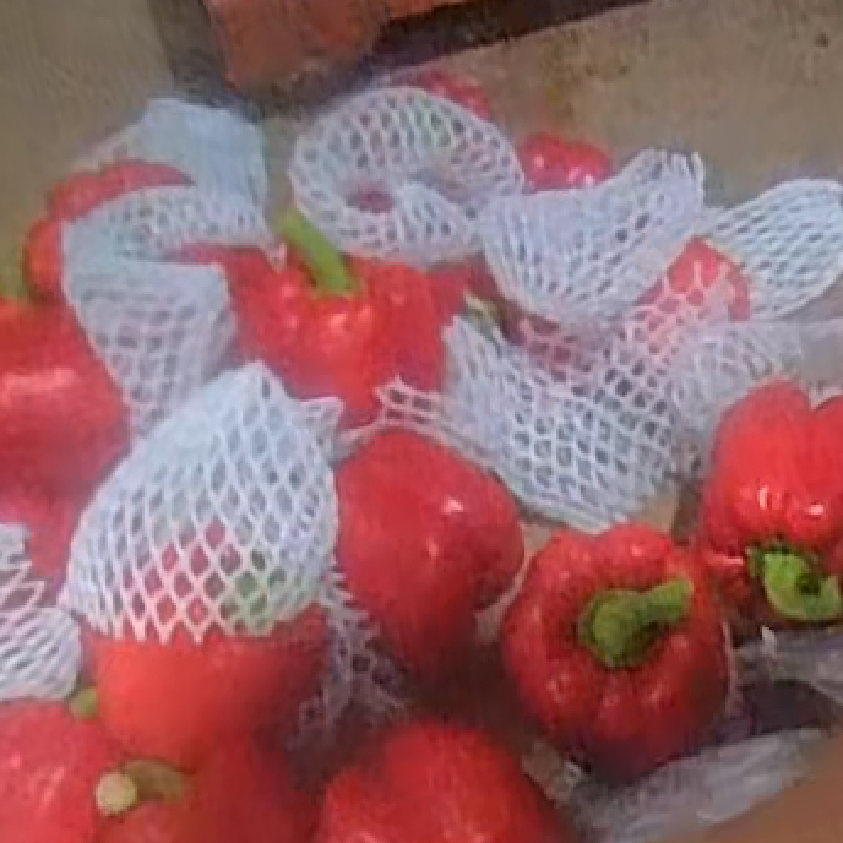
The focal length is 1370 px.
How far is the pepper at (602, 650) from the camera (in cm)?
59.1
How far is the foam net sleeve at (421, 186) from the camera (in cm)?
70.0
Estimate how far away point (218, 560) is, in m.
0.51
